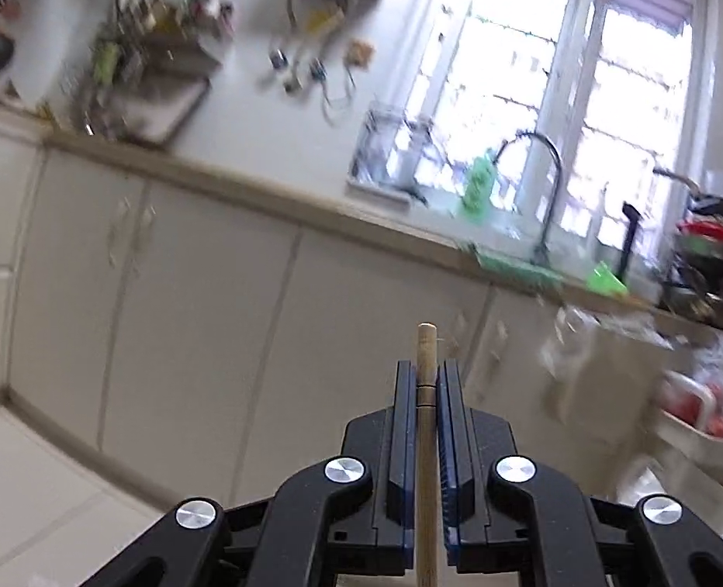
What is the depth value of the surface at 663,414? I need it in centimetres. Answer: approximately 68.0 centimetres
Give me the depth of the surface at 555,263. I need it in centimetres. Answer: approximately 121.9 centimetres
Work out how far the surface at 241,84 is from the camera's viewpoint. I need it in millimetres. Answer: approximately 1500 millimetres
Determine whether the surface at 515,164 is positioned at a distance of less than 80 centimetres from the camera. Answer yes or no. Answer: no
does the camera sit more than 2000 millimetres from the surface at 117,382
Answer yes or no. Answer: no
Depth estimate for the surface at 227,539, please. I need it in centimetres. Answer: approximately 7.3 centimetres
